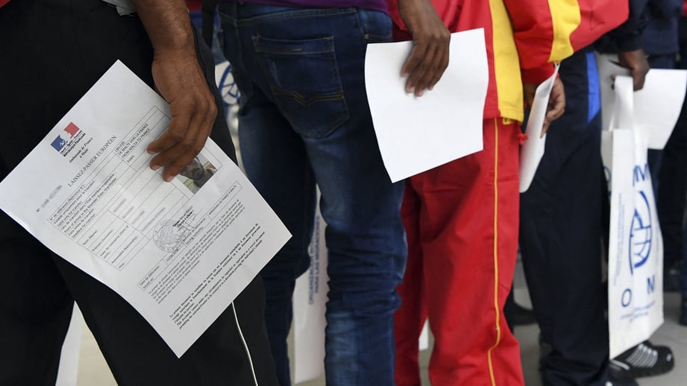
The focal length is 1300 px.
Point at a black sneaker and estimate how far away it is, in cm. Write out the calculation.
Pixel: (642, 361)
Endpoints: (609, 369), (672, 355)
Size in the image = √((672 − 609)² + (369 − 355)²) = 65 px
True size ≈ 14.9 cm
Distance = focal length × true size ÷ size in the image = 1300 × 14.9 ÷ 65 = 298.0 cm
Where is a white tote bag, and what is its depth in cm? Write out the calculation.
Pixel: (631, 229)
Endpoints: (623, 77), (636, 343)
Size in the image = √((636 − 623)² + (343 − 77)²) = 266 px
True size ≈ 59.3 cm
Distance = focal length × true size ÷ size in the image = 1300 × 59.3 ÷ 266 = 289.8 cm
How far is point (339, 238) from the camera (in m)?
2.35
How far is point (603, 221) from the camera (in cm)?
291.5
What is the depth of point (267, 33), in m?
2.27
